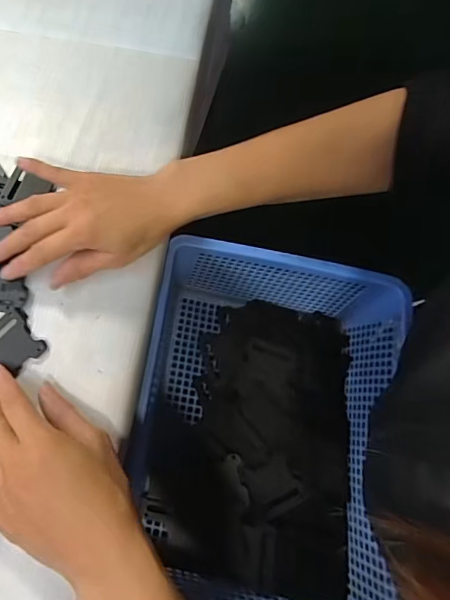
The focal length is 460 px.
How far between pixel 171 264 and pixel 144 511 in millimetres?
227

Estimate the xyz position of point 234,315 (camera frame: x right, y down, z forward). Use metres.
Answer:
(0.005, 0.012, 0.531)

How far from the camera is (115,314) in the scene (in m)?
0.361

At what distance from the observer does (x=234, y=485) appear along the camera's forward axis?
482mm

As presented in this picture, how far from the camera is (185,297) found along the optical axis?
1.721 ft

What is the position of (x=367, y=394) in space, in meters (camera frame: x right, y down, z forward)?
(0.128, 0.080, 0.493)

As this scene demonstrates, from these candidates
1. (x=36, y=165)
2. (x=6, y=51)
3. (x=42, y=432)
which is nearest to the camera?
(x=42, y=432)

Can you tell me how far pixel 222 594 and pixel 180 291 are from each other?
0.859 feet

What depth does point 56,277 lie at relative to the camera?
343 millimetres

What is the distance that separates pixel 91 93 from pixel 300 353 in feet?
1.134

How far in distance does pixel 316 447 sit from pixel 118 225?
0.969 feet

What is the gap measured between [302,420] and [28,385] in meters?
0.274

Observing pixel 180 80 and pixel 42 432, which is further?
pixel 180 80

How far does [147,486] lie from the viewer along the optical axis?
47.6 centimetres

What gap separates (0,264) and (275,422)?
1.004 ft

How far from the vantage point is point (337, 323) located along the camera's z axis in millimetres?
551

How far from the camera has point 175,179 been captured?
1.118ft

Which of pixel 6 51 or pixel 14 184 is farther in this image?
pixel 6 51

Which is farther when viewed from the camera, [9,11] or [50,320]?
[9,11]

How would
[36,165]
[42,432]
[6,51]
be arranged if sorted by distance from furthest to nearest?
[6,51], [36,165], [42,432]

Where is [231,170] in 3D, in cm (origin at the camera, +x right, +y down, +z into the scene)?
(0.4, -10.1, 34.4)

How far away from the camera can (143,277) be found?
1.209ft

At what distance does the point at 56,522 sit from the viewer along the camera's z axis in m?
0.282
